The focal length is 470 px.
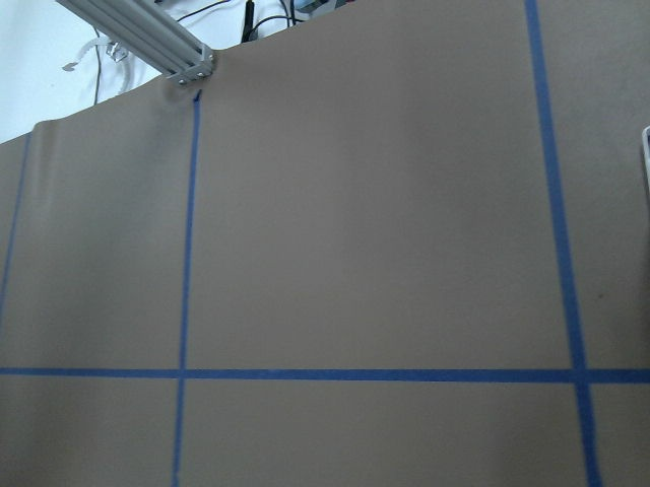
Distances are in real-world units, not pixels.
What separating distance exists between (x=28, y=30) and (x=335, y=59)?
3.307ft

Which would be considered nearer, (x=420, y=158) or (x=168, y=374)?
(x=420, y=158)

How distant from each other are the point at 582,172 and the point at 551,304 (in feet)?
0.349

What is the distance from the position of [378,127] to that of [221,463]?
37.0cm

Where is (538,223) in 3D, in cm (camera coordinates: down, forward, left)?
(-1.5, 37.4, -16.9)

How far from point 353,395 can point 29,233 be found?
606 mm

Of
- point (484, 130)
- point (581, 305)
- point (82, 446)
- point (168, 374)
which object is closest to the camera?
point (581, 305)

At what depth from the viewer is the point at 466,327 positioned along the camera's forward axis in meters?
0.383

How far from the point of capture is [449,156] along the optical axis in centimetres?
42.4

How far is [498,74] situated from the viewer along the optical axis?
0.418m

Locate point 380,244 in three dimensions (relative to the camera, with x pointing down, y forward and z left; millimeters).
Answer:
(2, 438, -50)

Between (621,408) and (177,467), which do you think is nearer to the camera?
(621,408)

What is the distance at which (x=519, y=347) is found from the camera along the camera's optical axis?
0.361 m

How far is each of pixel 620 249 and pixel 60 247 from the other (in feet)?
2.285

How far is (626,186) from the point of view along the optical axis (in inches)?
13.76

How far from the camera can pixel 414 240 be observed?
42.2 centimetres

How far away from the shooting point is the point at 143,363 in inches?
21.78

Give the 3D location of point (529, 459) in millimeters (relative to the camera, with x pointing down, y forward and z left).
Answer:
(158, 341, -148)

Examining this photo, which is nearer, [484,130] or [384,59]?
[484,130]

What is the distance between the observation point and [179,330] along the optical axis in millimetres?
537

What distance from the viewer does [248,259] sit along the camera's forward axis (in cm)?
51.1

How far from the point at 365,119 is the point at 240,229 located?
0.182 meters

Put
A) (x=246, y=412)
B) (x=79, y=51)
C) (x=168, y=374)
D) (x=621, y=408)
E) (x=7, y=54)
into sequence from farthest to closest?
(x=7, y=54), (x=79, y=51), (x=168, y=374), (x=246, y=412), (x=621, y=408)
